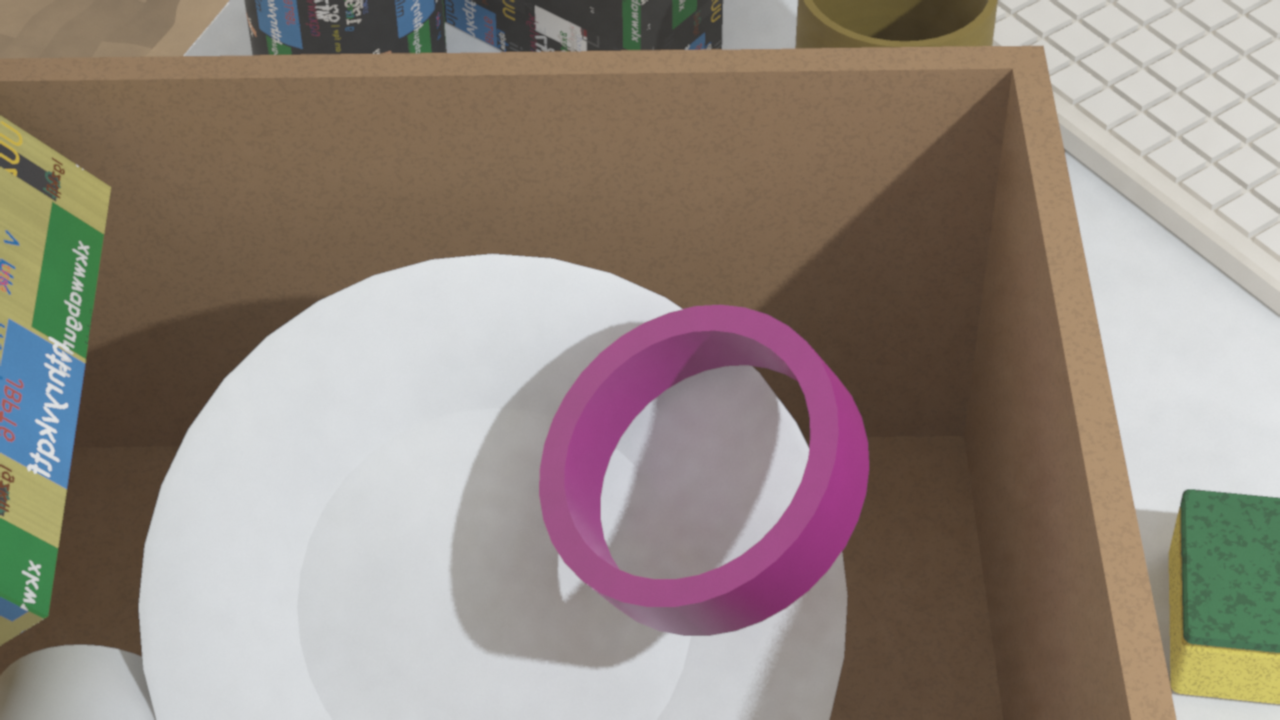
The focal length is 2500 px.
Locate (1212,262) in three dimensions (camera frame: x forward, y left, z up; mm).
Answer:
(943, -216, 37)

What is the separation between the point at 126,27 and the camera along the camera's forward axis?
6.593 feet

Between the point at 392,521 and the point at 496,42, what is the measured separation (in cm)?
33.6

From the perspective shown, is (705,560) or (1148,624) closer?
(1148,624)

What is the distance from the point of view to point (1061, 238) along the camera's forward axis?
0.71 m

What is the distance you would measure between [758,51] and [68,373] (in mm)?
229

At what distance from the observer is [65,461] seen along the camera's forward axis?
0.69m

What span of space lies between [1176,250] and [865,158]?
21.2cm

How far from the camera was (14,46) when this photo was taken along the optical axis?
1994 millimetres

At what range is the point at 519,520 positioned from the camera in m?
0.75

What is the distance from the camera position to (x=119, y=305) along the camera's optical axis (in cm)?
82.9

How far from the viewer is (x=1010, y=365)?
773mm

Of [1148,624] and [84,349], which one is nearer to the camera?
[1148,624]

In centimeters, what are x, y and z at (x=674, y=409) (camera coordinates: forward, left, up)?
(75.1, -1.0, -1.5)

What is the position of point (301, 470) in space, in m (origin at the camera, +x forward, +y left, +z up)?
(0.745, 0.101, -0.033)

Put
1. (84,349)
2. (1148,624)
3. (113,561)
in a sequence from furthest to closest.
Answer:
1. (113,561)
2. (84,349)
3. (1148,624)

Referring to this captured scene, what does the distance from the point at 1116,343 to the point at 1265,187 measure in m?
0.09

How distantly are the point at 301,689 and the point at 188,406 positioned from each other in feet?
0.53

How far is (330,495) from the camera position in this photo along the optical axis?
2.457 ft

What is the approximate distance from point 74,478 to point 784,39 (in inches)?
13.92

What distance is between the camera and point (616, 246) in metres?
0.81

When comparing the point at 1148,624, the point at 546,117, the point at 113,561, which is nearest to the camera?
the point at 1148,624

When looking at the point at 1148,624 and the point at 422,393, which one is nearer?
the point at 1148,624
